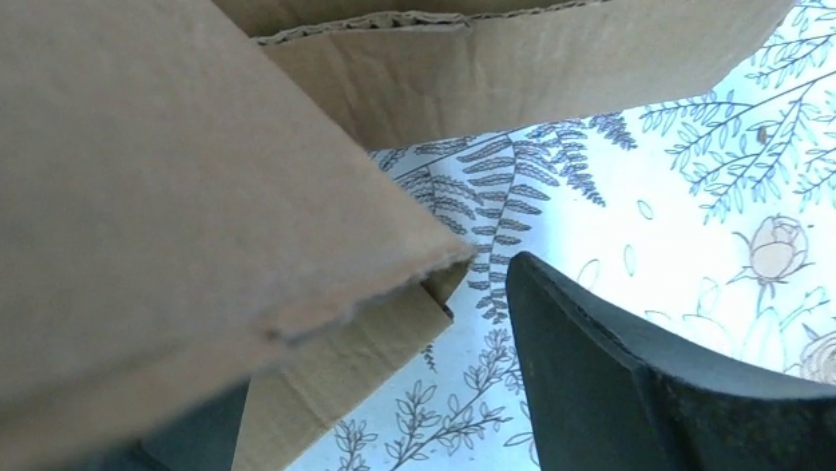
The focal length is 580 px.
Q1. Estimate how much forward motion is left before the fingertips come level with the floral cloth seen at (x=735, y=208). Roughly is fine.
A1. Close to 2 cm.

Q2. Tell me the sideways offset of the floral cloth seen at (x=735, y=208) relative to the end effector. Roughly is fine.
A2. 10 cm to the right, approximately.

